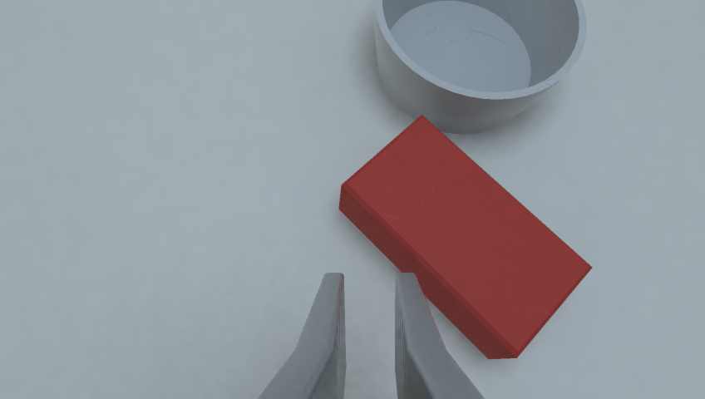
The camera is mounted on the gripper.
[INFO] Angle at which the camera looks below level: 70°
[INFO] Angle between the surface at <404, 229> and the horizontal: 0°
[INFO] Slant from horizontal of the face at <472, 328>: 90°
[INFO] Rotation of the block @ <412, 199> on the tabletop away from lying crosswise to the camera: 46°
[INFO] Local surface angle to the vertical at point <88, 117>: 90°
